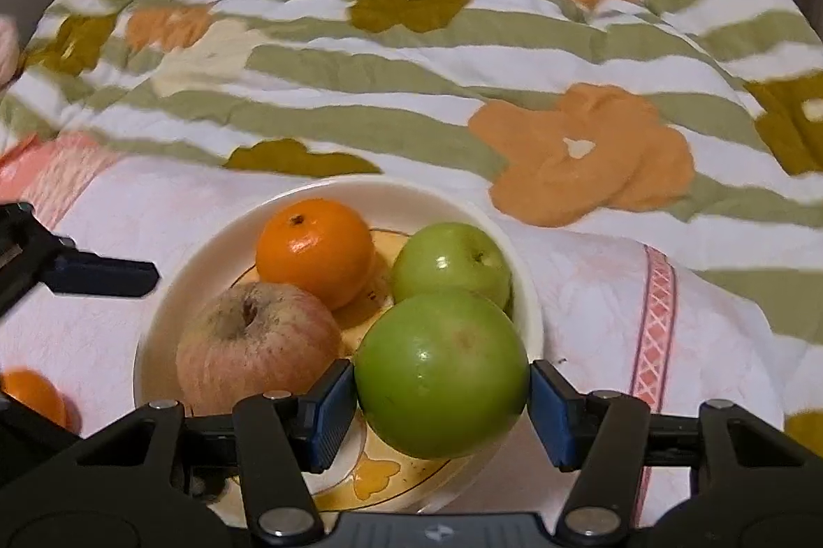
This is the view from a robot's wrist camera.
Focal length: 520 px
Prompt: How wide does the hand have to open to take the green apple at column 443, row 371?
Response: 4.5 cm or so.

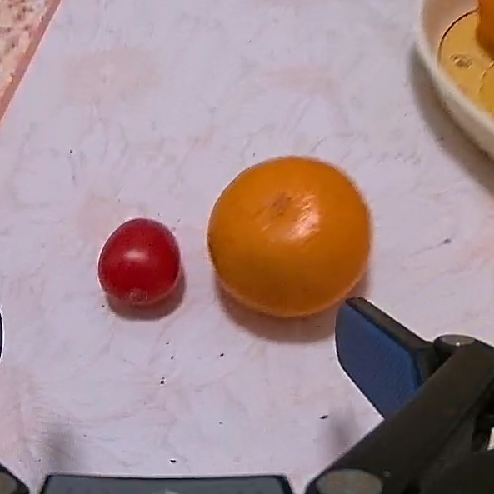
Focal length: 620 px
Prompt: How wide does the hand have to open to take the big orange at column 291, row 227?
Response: 5.7 cm or so.

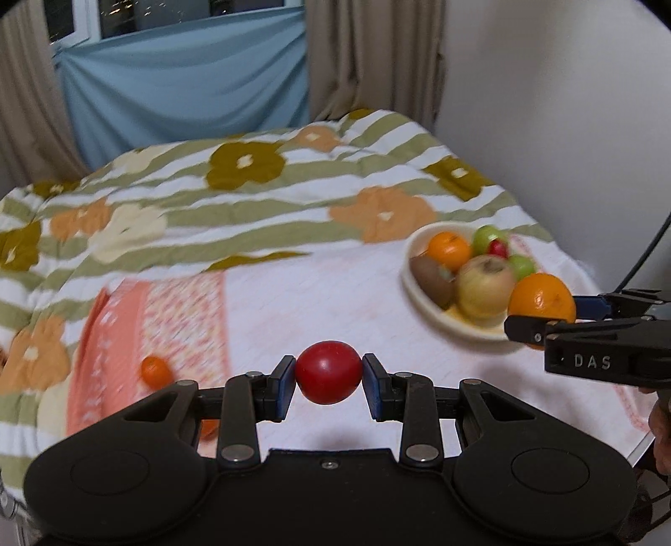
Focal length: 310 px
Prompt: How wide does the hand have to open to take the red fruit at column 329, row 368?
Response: 3.0 cm or so.

